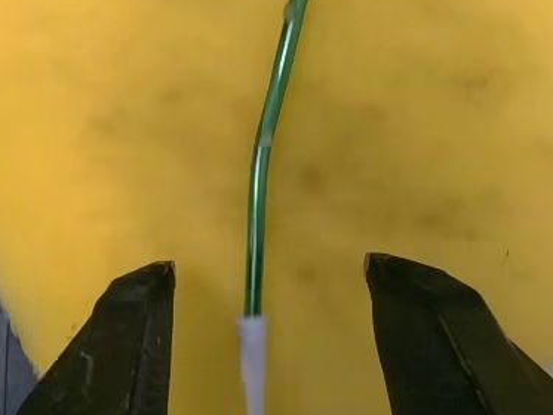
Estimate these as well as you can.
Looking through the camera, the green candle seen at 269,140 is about 4.4 in away.
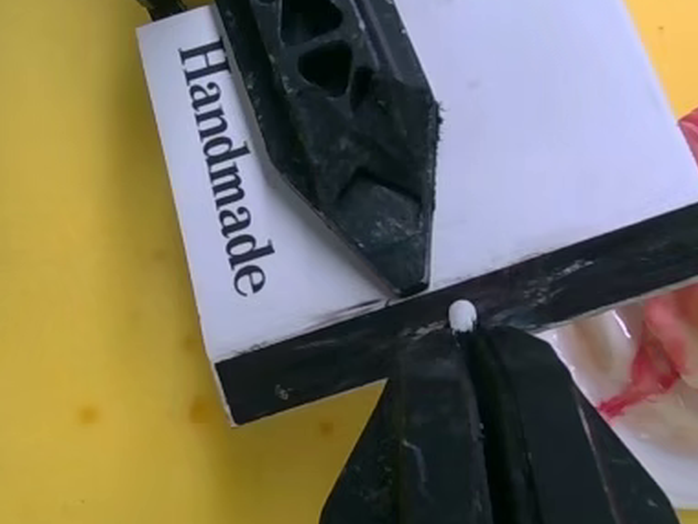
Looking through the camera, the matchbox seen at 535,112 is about 4.6 in away.
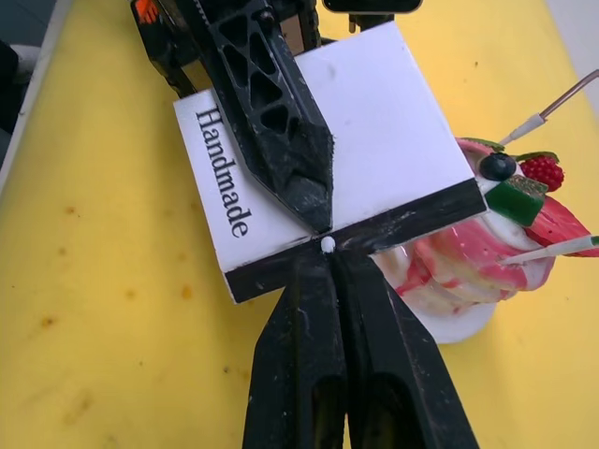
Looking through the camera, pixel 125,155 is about 7.0 in away.
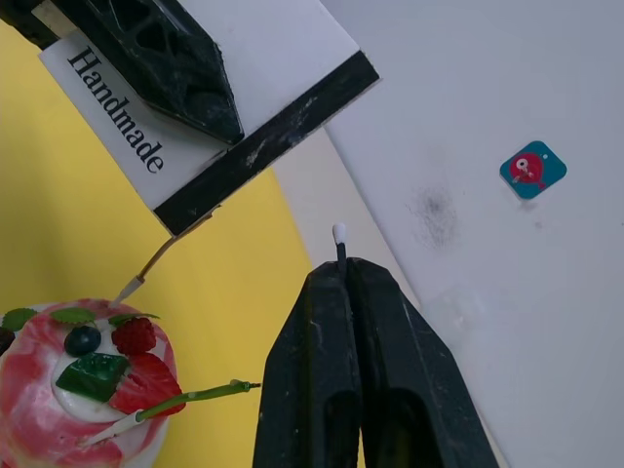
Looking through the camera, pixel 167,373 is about 7.3 in away.
